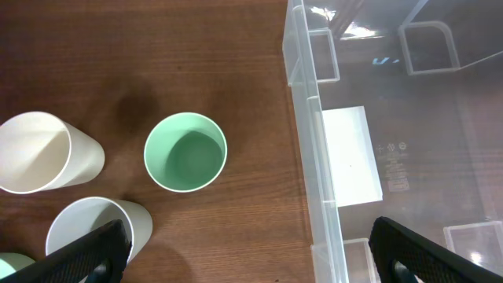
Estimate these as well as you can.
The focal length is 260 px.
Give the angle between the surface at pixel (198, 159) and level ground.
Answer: Approximately 4°.
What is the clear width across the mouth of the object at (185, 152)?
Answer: Approximately 7.1 cm.
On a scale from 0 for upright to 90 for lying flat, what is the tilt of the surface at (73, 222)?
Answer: Approximately 4°.
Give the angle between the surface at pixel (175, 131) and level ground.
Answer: Approximately 86°.
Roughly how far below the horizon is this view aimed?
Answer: Approximately 79°.
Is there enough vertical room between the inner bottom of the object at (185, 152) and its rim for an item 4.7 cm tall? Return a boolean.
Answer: True
